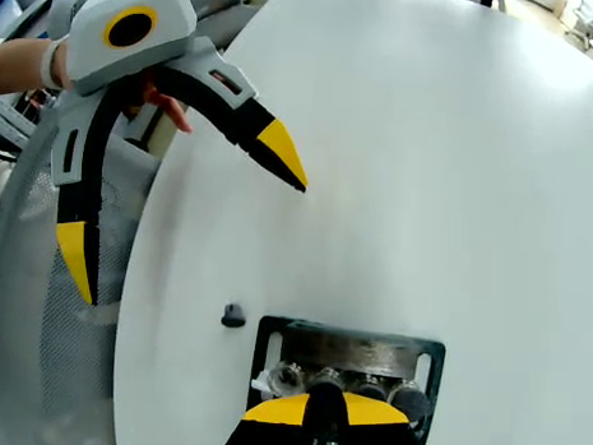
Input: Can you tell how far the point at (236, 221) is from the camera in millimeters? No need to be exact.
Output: roughly 222 millimeters
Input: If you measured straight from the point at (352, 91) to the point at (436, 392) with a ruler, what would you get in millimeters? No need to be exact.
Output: roughly 277 millimeters
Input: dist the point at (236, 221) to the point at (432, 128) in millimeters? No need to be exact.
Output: roughly 195 millimeters
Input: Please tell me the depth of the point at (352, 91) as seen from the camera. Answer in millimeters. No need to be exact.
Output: roughly 252 millimeters
